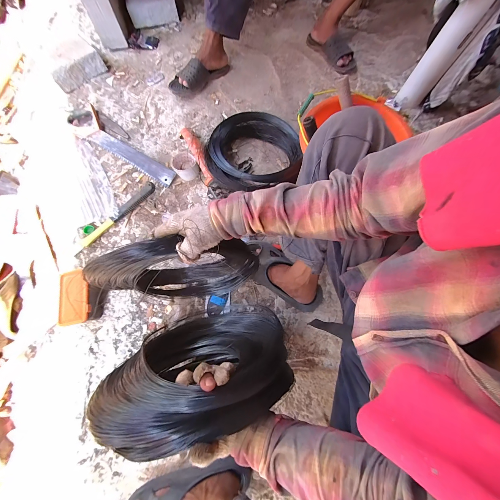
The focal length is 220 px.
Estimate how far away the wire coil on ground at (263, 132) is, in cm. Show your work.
Endpoints: (204, 153), (302, 153)
Real span ≈ 32.6 cm
Apparent span = 302 - 204 = 98 px
Distance from the camera = focal length * real span / apparent span = 220 * 32.6 / 98 = 73.2 cm
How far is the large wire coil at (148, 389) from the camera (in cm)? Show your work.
Endpoints: (87, 420), (286, 347)
Real span ≈ 43.4 cm
Apparent span = sqrt((286 - 87)^2 + (420 - 347)^2) = 212 px
Distance from the camera = focal length * real span / apparent span = 220 * 43.4 / 212 = 45.0 cm
